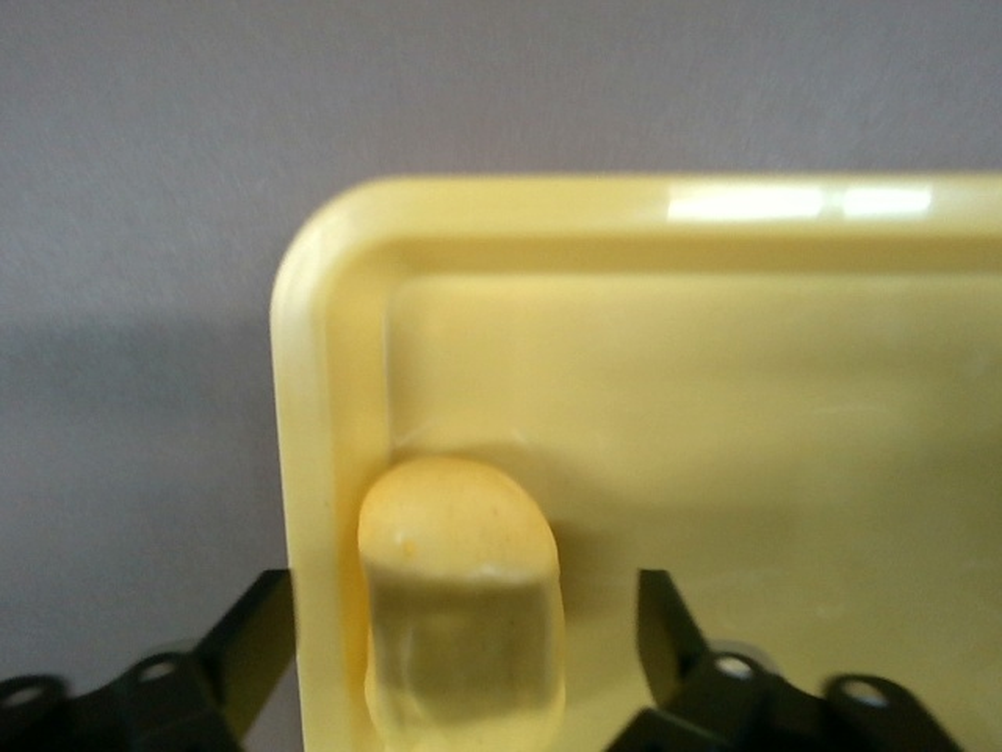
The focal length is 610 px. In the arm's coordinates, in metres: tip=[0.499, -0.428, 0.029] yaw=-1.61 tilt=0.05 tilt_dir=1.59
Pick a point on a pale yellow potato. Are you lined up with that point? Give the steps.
Pale yellow potato: pixel (464, 596)
Spot straight below the gripper: (469, 604)
Offset right in the image: about -0.001 m
Offset up in the image: about 0.002 m
Image right, in the arm's axes = (cos(yaw), sin(yaw)) = (cos(-1.61), sin(-1.61)) = (-0.039, -0.999)
Image up, in the arm's axes = (-sin(yaw), cos(yaw)) = (0.999, -0.039)
Move = offset right * image right + offset up * image up = -0.001 * (-0.039, -0.999) + 0.002 * (0.999, -0.039) = (0.002, 0.001) m
Target = tip + move = (0.499, -0.428) + (0.002, 0.001) = (0.501, -0.427) m
Length of the move = sqrt(0.002^2 + 0.001^2) = 0.002 m
Lined up (within 0.02 m)? 0.002 < 0.02, so yes
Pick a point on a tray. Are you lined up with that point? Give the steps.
Tray: pixel (323, 376)
Spot straight below the gripper: (469, 604)
Offset right in the image: about -0.043 m
Offset up in the image: about 0.063 m
Image right, in the arm's axes = (cos(yaw), sin(yaw)) = (cos(-1.61), sin(-1.61)) = (-0.039, -0.999)
Image up, in the arm's axes = (-sin(yaw), cos(yaw)) = (0.999, -0.039)
Move = offset right * image right + offset up * image up = -0.043 * (-0.039, -0.999) + 0.063 * (0.999, -0.039) = (0.065, 0.040) m
Target = tip + move = (0.499, -0.428) + (0.065, 0.040) = (0.564, -0.388) m
Length of the move = sqrt(0.065^2 + 0.040^2) = 0.076 m
Lined up (within 0.02 m)? 0.076 >= 0.02, so no
